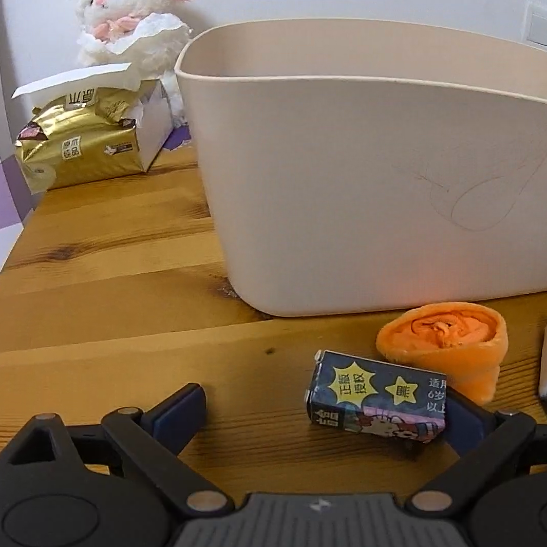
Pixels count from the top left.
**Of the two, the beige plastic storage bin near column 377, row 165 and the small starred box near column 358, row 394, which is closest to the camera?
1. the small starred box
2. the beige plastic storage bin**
2

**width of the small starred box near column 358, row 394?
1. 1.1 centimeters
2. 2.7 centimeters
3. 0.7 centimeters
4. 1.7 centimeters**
2

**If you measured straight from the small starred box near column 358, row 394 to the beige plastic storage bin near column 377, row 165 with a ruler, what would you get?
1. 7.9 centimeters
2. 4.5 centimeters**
1

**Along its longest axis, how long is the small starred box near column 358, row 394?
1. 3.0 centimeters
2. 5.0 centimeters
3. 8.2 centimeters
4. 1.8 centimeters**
2

